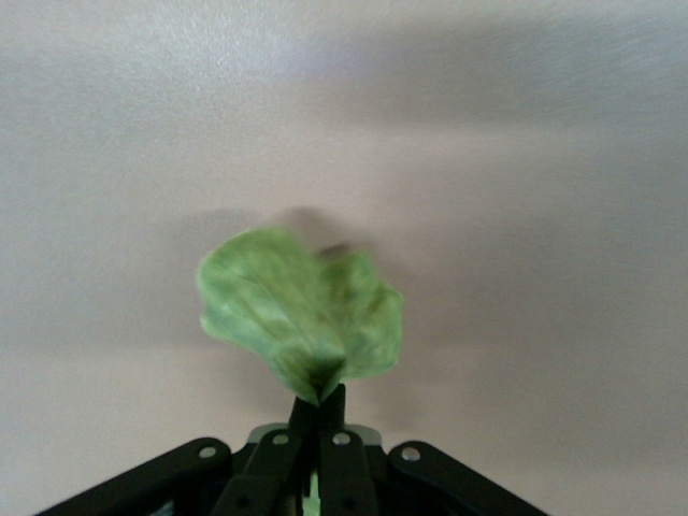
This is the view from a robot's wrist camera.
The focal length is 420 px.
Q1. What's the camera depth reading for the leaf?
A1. 163 millimeters

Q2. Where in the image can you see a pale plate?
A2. No pale plate in this image

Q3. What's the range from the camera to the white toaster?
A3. Can't see any white toaster

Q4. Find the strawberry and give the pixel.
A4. No strawberry in view

